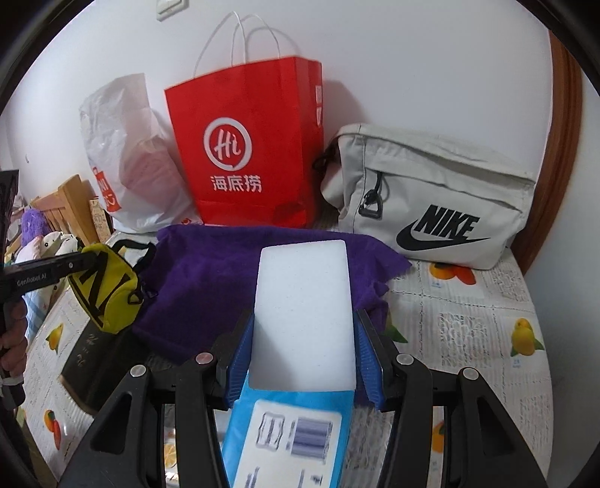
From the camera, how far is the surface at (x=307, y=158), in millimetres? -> I'd estimate 306 mm.
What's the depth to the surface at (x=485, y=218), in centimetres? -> Depth: 24.7 cm.
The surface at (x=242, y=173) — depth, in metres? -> 0.325 m from the camera.
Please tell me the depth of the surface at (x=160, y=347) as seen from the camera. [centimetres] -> Around 20.0 cm.
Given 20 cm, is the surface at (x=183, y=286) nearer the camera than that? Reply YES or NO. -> NO
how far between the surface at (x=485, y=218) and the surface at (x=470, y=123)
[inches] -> My estimate is 7.6 in.
